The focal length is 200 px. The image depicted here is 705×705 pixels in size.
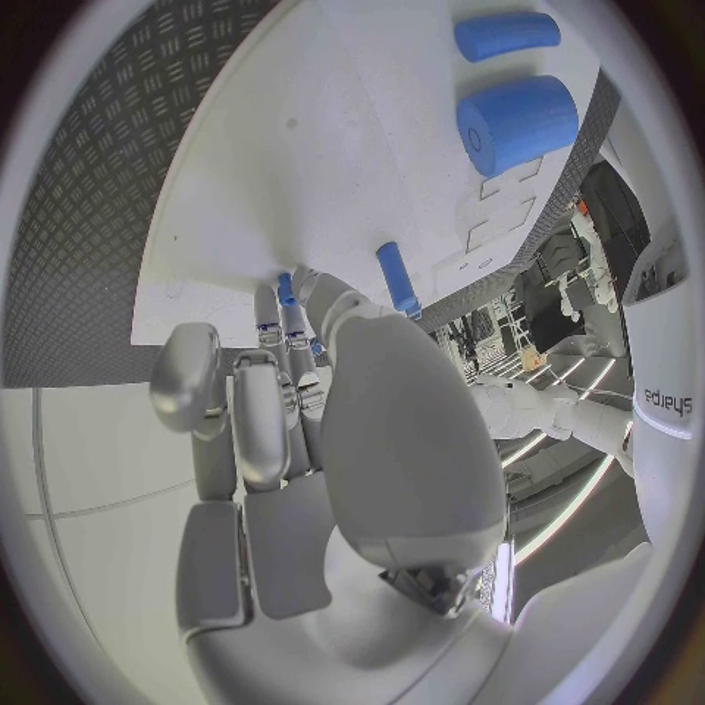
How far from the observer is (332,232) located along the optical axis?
118 mm

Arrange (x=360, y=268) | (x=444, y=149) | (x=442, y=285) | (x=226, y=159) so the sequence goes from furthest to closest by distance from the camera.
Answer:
(x=442, y=285) → (x=360, y=268) → (x=444, y=149) → (x=226, y=159)

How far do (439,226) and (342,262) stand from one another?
84 millimetres

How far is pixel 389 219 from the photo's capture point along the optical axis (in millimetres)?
122

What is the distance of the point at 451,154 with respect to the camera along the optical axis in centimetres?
8.2

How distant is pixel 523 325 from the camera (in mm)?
2352

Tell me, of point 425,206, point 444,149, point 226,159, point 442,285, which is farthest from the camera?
point 442,285

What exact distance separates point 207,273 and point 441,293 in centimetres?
30.3

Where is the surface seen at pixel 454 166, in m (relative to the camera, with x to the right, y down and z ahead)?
(0.067, -0.090, 0.089)

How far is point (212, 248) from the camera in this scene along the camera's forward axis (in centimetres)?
9.2

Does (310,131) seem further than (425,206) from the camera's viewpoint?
No

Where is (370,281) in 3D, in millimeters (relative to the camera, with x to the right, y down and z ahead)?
(25, -55, 190)

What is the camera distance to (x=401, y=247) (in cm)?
15.4

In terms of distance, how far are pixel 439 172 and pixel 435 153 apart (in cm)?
1.4

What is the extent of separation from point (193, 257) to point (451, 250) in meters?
0.22

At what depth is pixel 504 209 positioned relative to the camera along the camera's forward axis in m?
0.13

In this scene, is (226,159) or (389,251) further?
(389,251)

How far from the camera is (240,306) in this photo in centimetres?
15.1

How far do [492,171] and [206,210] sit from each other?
135mm

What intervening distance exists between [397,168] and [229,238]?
9.7 cm

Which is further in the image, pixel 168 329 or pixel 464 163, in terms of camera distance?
pixel 168 329

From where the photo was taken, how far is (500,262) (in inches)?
9.60

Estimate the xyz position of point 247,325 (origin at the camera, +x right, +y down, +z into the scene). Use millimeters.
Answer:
(-99, -21, 186)
